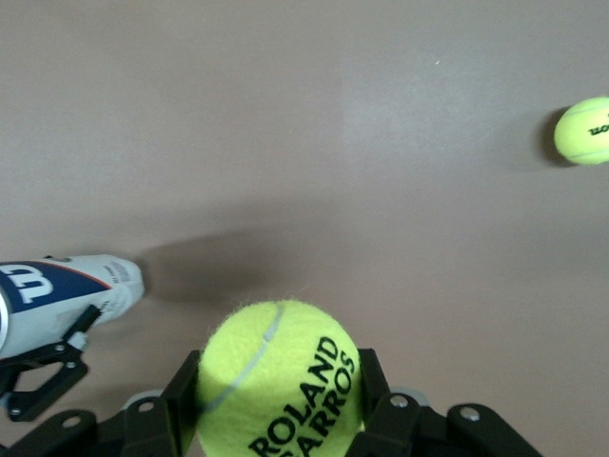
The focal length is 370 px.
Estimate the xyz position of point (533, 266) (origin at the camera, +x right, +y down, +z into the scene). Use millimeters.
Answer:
(279, 44, 450)

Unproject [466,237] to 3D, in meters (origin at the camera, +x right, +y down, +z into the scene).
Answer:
(0.196, 0.009, 0.449)

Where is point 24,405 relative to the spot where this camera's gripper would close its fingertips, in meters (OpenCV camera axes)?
(-0.204, 0.073, 0.114)

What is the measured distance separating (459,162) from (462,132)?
0.034 metres

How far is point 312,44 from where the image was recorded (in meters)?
0.420

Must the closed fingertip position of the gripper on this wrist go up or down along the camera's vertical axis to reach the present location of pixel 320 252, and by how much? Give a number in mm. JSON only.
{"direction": "up", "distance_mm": 31}

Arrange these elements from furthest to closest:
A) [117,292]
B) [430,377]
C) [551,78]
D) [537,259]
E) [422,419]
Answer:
[430,377] → [537,259] → [551,78] → [117,292] → [422,419]

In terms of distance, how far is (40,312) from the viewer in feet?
0.916

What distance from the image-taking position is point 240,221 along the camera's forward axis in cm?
46.2

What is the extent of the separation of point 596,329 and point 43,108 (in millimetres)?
744

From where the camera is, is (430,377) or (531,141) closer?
(531,141)

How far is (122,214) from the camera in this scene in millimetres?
470

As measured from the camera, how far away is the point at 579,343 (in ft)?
1.525

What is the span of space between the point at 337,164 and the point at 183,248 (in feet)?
0.730

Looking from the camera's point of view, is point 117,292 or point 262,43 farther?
point 262,43

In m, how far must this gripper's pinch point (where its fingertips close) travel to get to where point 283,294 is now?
0.314

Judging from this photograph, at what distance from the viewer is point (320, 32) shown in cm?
41.7

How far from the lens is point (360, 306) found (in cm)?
47.3

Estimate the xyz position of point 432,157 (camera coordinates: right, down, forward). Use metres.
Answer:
(0.149, -0.086, 0.434)

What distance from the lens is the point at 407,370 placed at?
0.485 meters

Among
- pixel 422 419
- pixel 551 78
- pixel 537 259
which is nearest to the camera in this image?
pixel 422 419

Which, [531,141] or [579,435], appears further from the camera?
[579,435]

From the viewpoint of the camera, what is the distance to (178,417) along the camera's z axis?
0.387 ft

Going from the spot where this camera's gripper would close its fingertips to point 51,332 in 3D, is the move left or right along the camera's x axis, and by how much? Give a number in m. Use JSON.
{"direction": "left", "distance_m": 0.194}

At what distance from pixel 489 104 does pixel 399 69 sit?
111 mm

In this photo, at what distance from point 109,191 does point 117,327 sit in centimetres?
18.6

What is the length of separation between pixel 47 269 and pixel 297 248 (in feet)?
0.852
